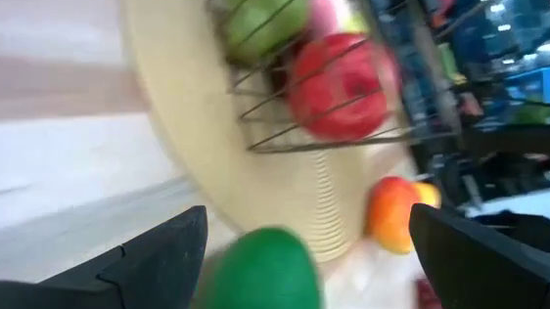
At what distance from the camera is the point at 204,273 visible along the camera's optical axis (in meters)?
0.19

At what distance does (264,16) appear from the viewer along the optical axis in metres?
0.24

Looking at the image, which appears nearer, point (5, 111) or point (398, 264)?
point (5, 111)

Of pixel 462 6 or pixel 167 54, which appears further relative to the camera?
pixel 462 6

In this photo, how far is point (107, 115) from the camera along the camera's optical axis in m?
0.17

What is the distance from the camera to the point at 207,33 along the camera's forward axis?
10.35 inches

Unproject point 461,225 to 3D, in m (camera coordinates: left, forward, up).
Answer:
(-0.050, 0.083, -0.019)

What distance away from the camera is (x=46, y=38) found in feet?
0.53

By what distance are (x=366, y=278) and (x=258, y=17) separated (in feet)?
0.98

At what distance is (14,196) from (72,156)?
0.098 ft

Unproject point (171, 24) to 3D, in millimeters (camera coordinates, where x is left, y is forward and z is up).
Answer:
(75, 234, 94)

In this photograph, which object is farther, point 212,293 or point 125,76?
point 125,76

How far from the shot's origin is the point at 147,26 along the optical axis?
0.707 ft

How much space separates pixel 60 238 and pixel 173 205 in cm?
6.2

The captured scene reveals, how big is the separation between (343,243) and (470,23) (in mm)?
3199

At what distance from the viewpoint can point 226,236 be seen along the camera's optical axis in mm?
215

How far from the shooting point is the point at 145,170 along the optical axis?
0.602ft
